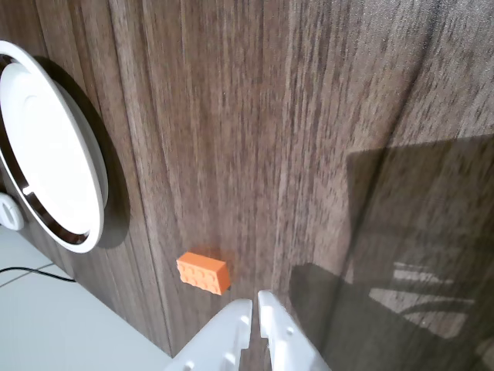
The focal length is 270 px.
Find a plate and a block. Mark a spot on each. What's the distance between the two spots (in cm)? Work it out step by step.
Plate: pixel (47, 155), depth ≈ 25.5 cm
Block: pixel (203, 271), depth ≈ 17.0 cm
Gap in the image plane ≈ 17.8 cm
Depth gap = 25.5 - 17.0 = 8.5 cm
Distance = √(gap in the image plane² + depth gap²) = √(17.8² + 8.5²) = 19.7 cm
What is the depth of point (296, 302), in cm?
14.7
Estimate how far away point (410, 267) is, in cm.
10.3
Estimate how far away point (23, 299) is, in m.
0.41
